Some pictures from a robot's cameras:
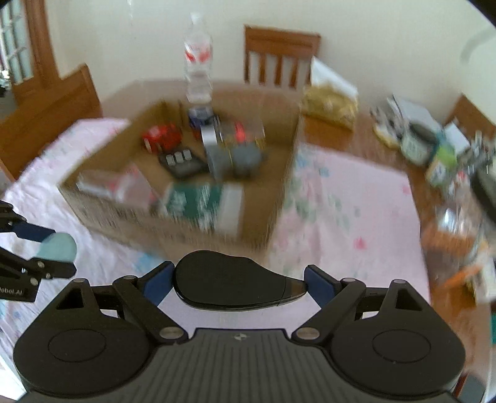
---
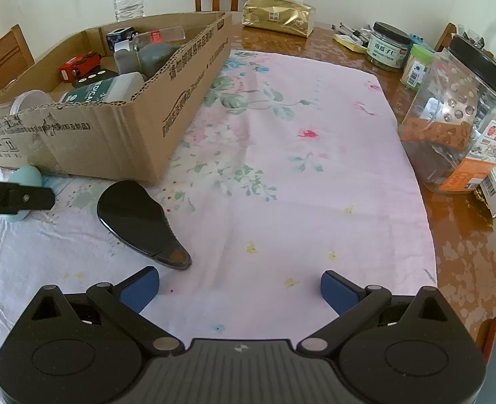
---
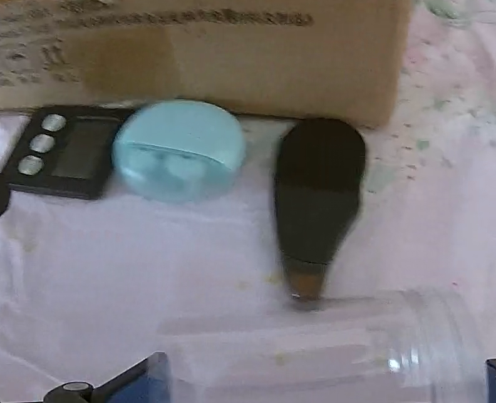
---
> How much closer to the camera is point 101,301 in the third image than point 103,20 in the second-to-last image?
781 millimeters
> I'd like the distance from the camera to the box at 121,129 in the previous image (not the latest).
133 millimeters
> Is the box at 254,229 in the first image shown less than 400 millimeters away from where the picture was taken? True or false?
true
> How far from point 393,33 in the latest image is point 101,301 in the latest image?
155 millimeters
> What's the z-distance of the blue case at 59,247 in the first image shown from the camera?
173 millimeters
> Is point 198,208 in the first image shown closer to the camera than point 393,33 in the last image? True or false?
false
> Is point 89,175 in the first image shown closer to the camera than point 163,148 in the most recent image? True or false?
false
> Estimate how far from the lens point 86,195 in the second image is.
177 millimeters
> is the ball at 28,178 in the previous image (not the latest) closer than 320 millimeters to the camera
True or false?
true
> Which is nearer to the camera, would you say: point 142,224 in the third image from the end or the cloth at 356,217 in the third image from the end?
point 142,224 in the third image from the end
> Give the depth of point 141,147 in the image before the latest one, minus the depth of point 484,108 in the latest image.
-68 millimeters
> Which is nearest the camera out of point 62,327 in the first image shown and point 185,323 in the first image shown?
point 62,327 in the first image shown
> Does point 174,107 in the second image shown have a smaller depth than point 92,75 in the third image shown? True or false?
true
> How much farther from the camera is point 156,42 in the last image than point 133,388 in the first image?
159 millimeters
